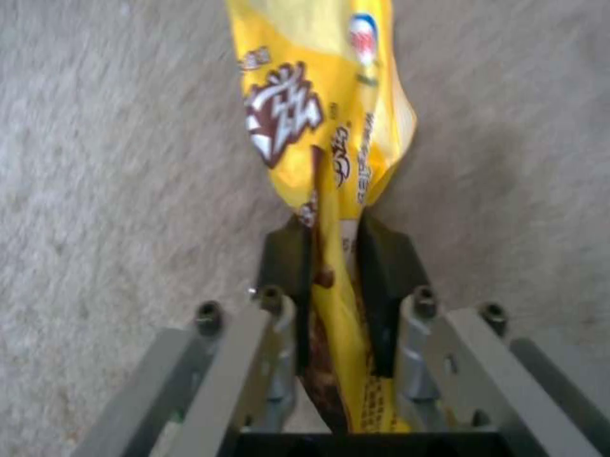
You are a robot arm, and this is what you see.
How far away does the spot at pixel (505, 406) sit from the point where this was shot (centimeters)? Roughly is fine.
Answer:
About 6 cm.
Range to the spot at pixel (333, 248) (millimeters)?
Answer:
About 110 mm.
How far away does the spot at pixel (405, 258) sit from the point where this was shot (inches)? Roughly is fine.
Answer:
About 4 in.
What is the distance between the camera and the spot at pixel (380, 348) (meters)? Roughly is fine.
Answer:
About 0.10 m.
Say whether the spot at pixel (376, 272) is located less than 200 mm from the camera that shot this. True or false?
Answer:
True.
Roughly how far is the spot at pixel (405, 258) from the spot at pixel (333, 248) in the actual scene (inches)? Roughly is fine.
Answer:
About 1 in.
